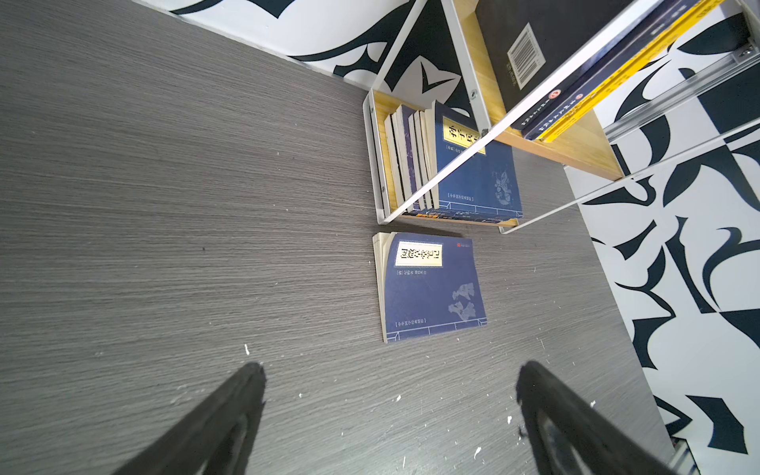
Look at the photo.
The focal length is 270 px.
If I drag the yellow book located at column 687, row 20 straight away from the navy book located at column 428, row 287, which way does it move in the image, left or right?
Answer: Right
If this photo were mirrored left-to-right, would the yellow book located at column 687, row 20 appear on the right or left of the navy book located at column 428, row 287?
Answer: Left
